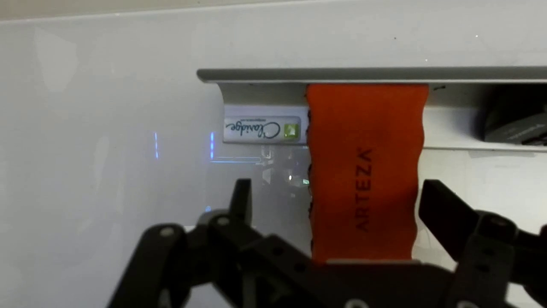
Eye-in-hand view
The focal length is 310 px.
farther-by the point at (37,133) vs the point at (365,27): 0.036 meters.
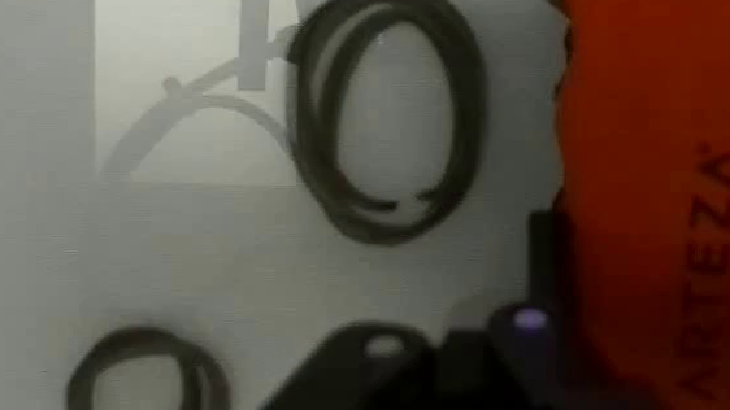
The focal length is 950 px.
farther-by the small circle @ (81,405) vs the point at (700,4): 0.075 meters.
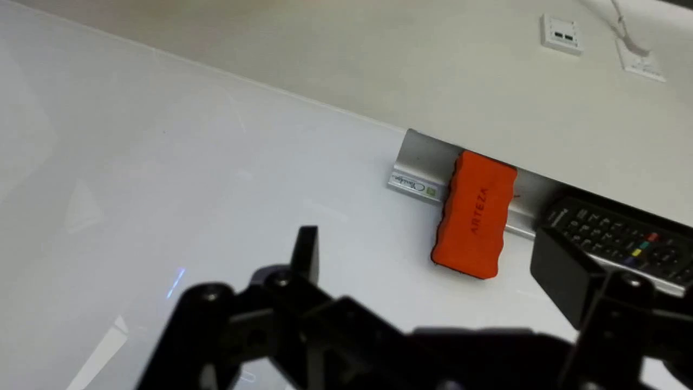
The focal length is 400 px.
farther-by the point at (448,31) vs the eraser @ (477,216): 0.317 meters.
